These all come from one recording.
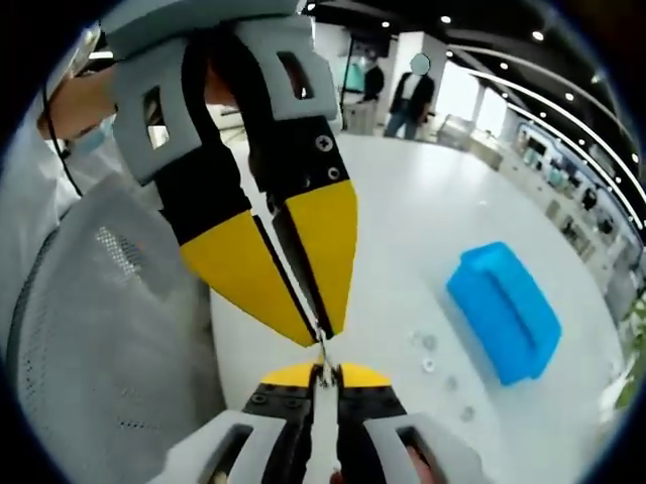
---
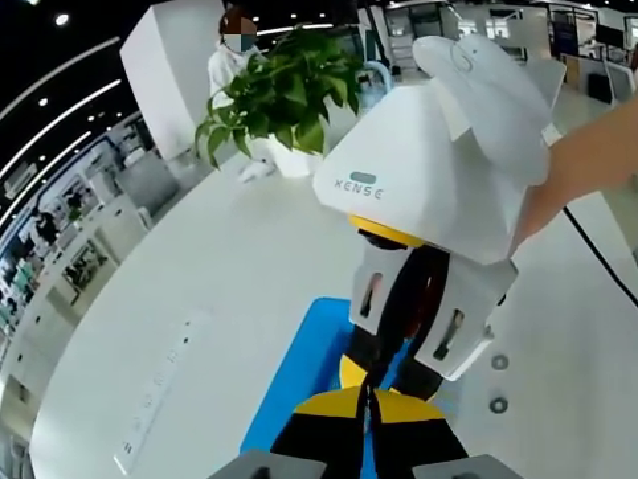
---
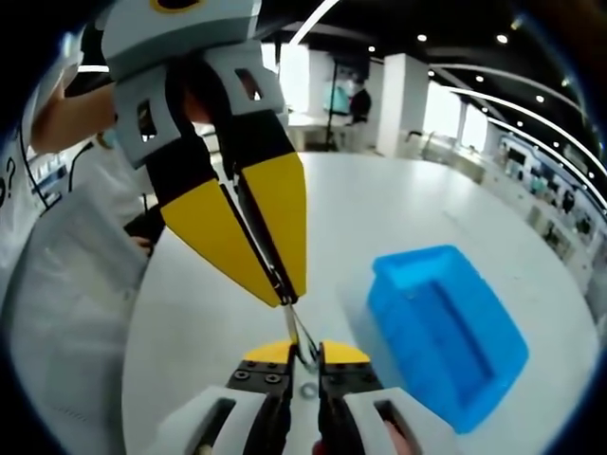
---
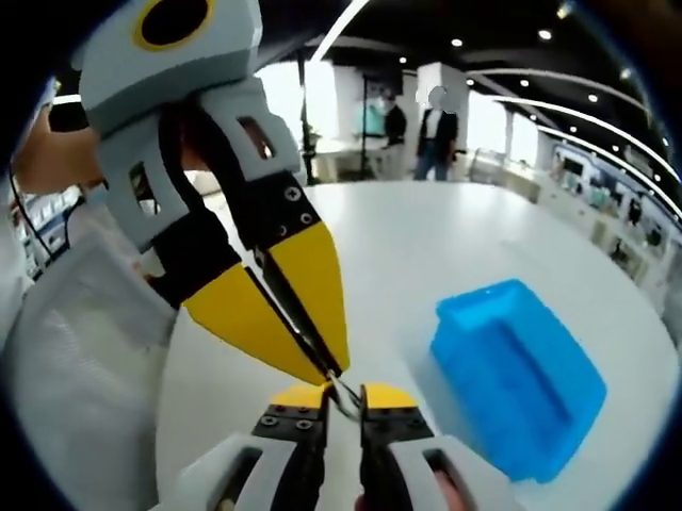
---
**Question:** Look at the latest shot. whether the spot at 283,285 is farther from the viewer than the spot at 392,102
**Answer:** No

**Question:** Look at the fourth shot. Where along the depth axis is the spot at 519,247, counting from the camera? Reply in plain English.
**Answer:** Depth: 38.3 cm.

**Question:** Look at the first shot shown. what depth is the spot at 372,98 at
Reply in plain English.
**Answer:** Its depth is about 170.8 cm.

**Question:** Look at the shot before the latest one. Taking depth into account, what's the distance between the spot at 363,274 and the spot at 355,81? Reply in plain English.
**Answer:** About 194.3 cm.

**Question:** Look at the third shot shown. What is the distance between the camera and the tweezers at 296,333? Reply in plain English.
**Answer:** I'd estimate 9.5 cm.

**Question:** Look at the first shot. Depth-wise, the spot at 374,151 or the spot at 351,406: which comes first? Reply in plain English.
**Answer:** The spot at 351,406 is closer to the camera.

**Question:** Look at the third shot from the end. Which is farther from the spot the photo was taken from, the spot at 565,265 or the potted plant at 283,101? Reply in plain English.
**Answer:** The potted plant at 283,101 lies farther out.

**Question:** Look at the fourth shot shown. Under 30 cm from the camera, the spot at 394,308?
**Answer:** Yes

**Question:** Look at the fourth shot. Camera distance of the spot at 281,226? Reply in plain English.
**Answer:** Looks like 7.5 cm.

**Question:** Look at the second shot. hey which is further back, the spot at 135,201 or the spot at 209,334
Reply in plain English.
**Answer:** The spot at 135,201 is more distant.

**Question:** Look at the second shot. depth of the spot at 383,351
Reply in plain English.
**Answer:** The spot at 383,351 sits about 15.9 cm away.

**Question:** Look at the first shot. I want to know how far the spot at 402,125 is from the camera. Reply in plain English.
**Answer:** Around 177.3 cm.

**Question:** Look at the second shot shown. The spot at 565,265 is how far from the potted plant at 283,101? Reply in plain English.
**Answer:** Around 53.5 cm, point to point.

